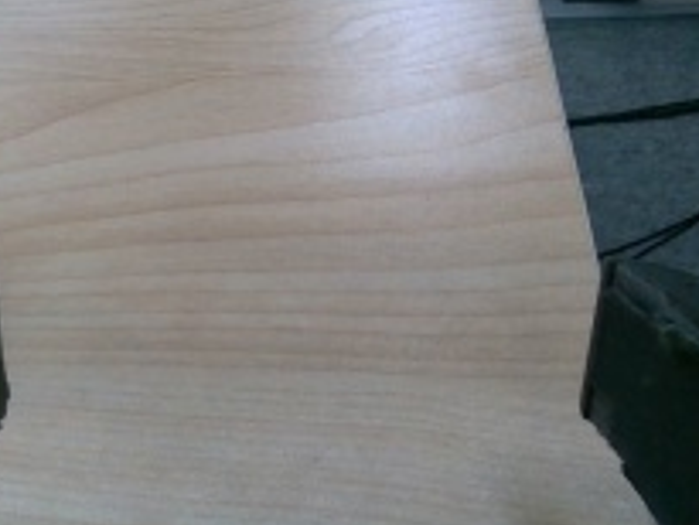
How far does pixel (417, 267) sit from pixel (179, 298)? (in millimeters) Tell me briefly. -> Between pixel (179, 298) and pixel (417, 267), the distance is 47 millimeters.
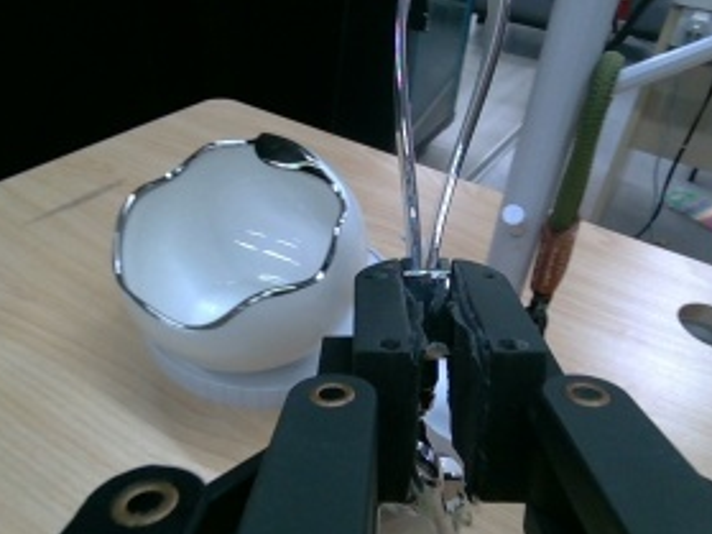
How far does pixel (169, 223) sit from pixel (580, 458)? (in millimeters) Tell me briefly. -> Between pixel (580, 458) and pixel (169, 223), the distance is 310 millimeters.
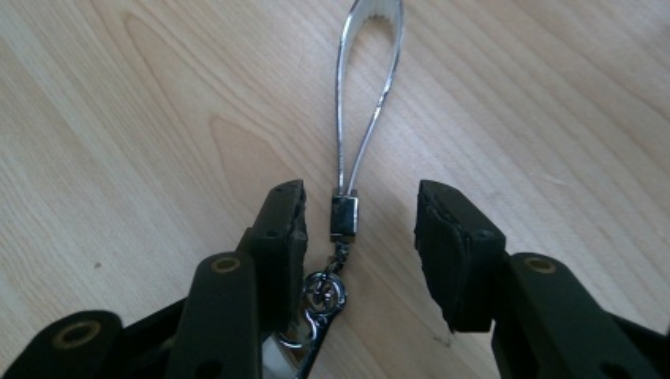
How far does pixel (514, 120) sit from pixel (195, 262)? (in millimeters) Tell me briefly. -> Between pixel (195, 262) and pixel (514, 120), the distance is 131 millimeters.
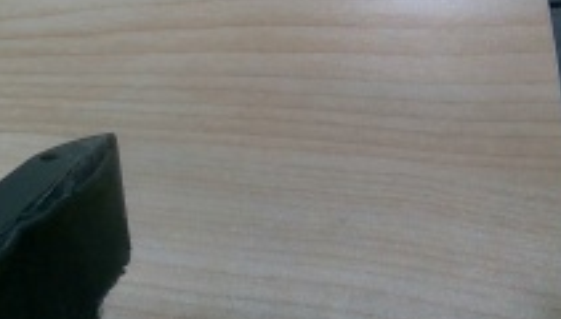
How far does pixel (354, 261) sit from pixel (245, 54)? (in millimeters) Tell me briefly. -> Between pixel (245, 54) and pixel (354, 261), the distance is 63 millimeters.
